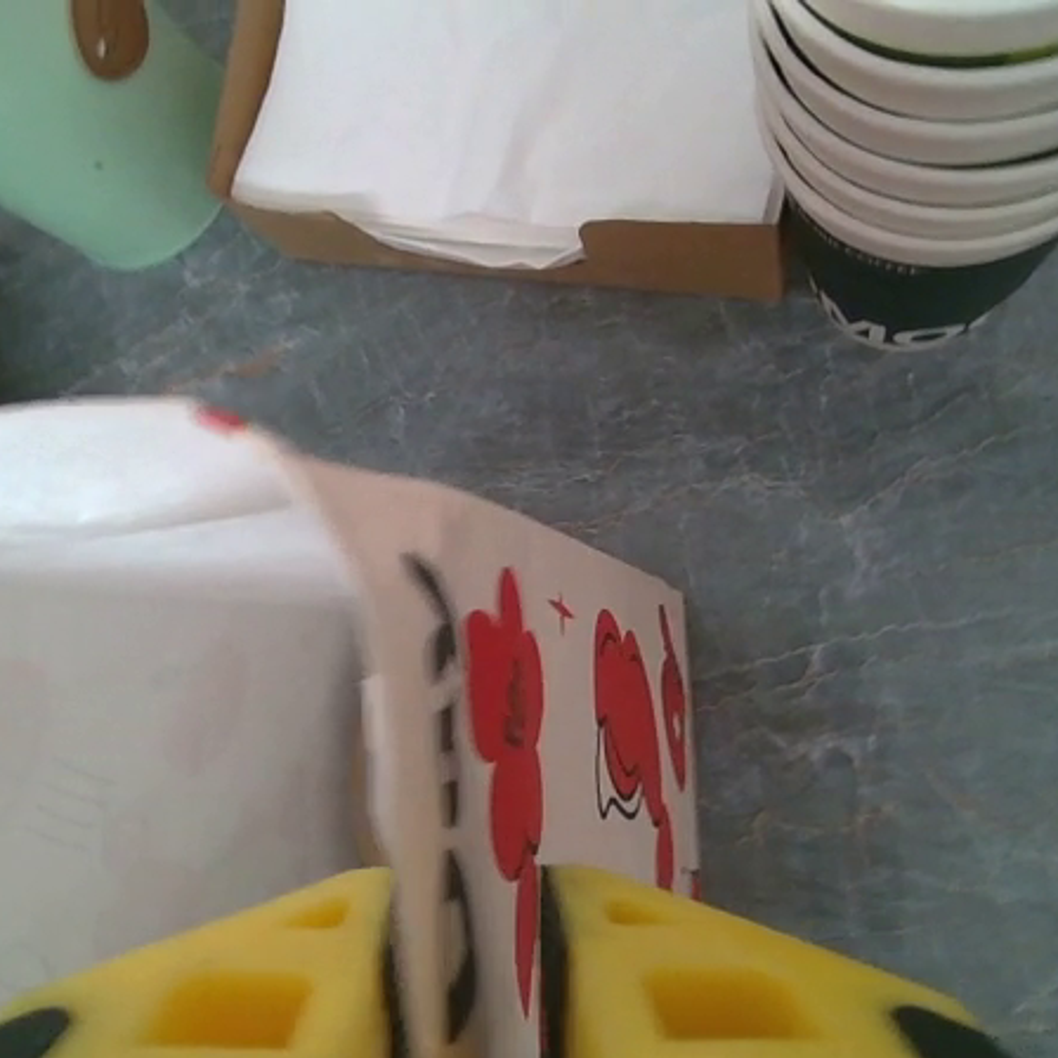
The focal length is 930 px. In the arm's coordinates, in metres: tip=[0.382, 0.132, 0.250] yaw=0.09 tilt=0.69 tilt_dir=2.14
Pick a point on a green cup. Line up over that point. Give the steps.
Green cup: at (64, 107)
Where the gripper would land: (723, 762)
Error right in the picture ~ -0.208 m
Error up in the picture ~ 0.230 m
Picture right, in the arm's axes = (cos(yaw), sin(yaw)) = (cos(0.09), sin(0.09)) = (0.996, 0.090)
Picture up, in the arm's axes = (-sin(yaw), cos(yaw)) = (-0.090, 0.996)
Move = error right * picture right + error up * picture up = -0.208 * (0.996, 0.090) + 0.230 * (-0.090, 0.996) = (-0.228, 0.210) m
Goal = tip + move = (0.382, 0.132) + (-0.228, 0.210) = (0.154, 0.342) m
Length of the move = sqrt((-0.228)**2 + 0.210**2) = 0.310 m
Lined up to begin with (within 0.02 m)? 0.310 >= 0.02, so no
